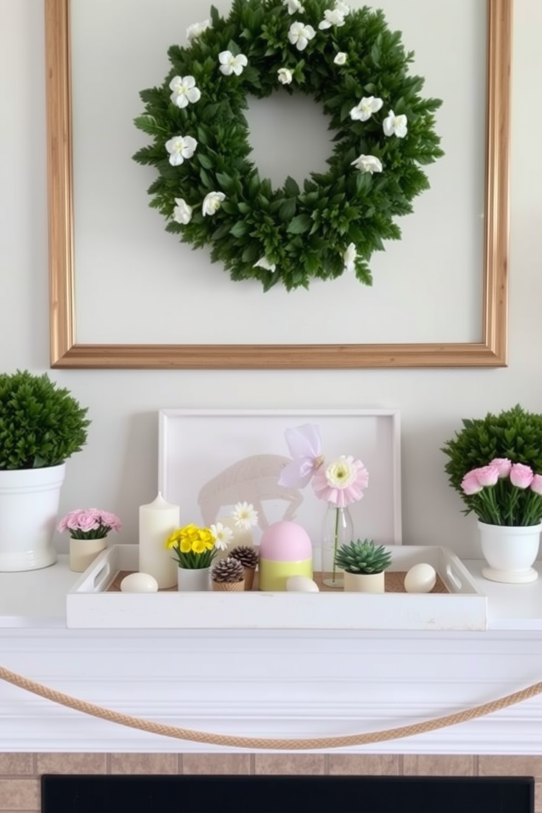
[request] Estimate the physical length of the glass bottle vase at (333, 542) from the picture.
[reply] 0.12 meters.
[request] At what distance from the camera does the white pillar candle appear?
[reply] 1.81 meters.
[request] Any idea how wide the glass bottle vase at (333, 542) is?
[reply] 0.04 meters.
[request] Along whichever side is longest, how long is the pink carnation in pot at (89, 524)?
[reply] 0.10 meters.
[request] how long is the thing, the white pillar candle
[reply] 0.15 meters.
